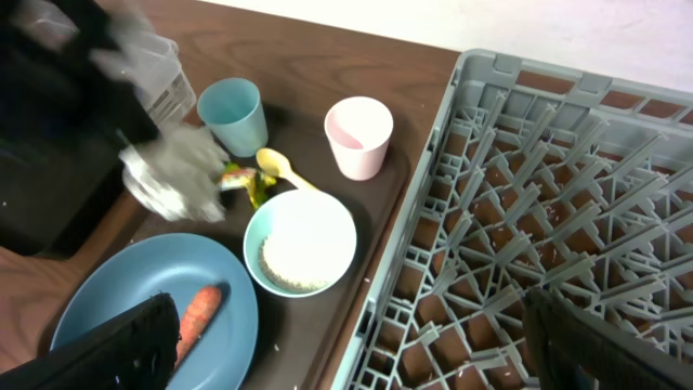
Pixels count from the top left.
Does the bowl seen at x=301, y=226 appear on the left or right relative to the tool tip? Left.
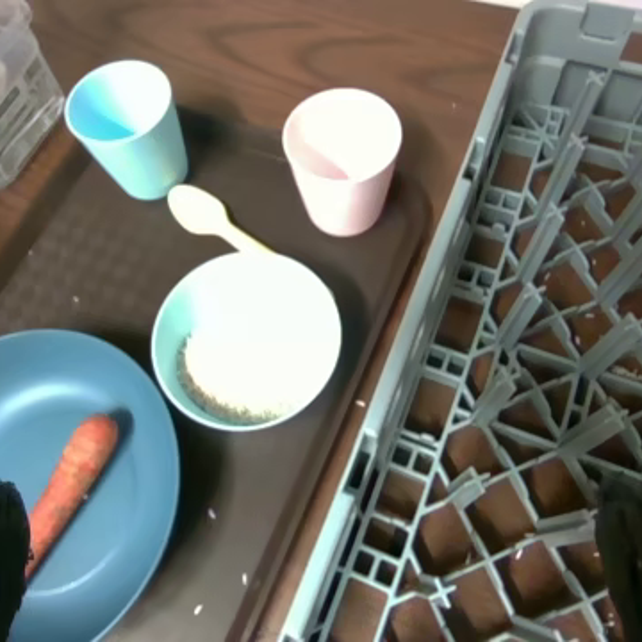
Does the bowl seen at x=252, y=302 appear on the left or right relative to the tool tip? Left.
